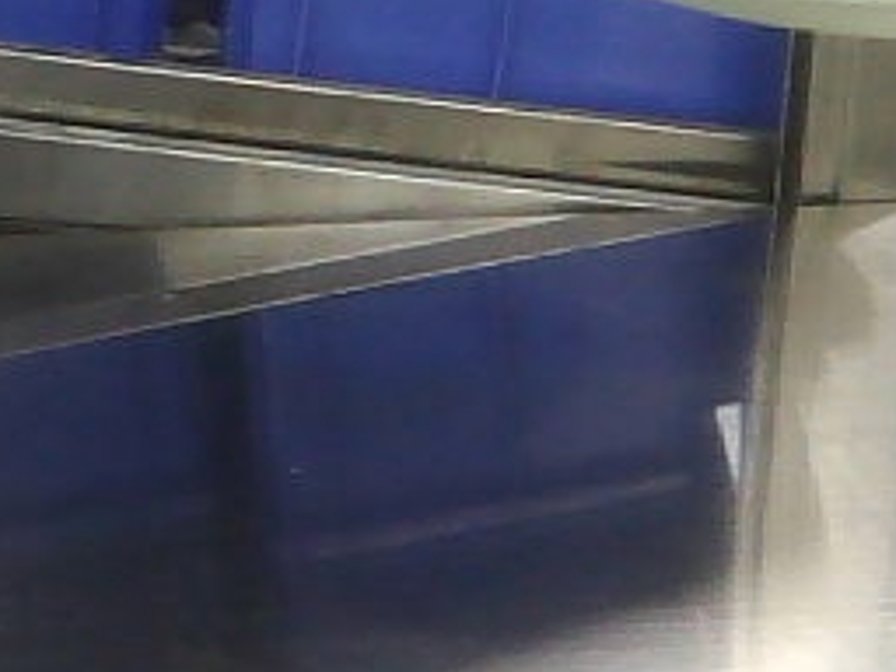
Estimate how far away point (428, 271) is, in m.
0.865
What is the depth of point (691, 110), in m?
0.857
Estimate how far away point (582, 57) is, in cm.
85.4
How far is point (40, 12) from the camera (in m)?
0.913
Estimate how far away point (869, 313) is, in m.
0.824
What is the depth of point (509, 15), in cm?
84.2
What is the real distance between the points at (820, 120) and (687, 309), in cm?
13.5
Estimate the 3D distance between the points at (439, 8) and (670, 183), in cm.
14.2
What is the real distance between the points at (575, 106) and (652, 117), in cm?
3.9
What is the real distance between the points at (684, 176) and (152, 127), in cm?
26.0
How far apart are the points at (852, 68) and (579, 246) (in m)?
0.157
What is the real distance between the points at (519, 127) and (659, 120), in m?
0.074
